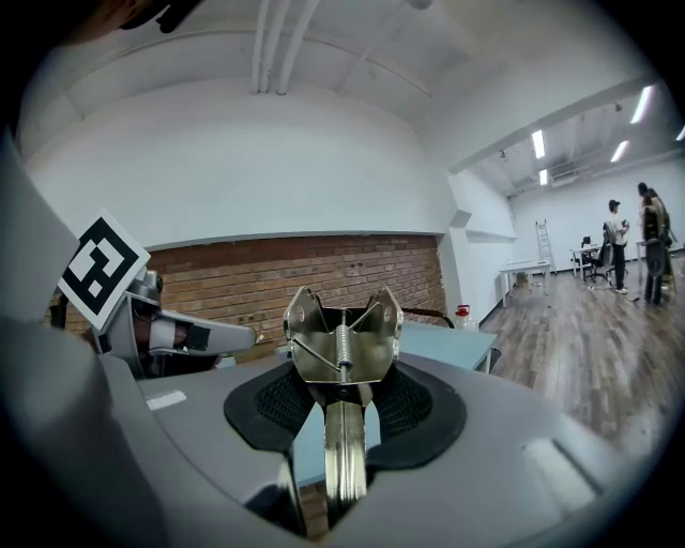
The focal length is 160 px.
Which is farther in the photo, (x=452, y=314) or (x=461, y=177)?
(x=461, y=177)

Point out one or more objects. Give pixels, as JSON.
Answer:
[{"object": "metal spring clamp", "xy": [341, 340]}]

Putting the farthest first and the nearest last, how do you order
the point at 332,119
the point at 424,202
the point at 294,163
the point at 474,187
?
the point at 474,187
the point at 424,202
the point at 332,119
the point at 294,163

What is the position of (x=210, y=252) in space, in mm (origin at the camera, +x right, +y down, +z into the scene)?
(-759, -98, 764)

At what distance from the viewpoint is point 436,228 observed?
1427 millimetres

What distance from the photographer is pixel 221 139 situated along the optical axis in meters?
0.70

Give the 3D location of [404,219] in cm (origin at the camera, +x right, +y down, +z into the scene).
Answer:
(49.6, -40.4, 124.0)

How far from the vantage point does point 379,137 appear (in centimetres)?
127.7

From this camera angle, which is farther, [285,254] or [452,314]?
[452,314]

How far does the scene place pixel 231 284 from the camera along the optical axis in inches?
31.51

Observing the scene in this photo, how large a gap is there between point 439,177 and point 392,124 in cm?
80.9

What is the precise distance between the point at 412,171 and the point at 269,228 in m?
1.46

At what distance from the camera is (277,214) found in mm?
825

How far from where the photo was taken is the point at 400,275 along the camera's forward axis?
4.350ft

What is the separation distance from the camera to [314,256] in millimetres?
1030

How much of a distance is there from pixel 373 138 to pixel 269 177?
3.477ft

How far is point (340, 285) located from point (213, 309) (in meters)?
0.79

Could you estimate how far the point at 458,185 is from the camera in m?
1.46
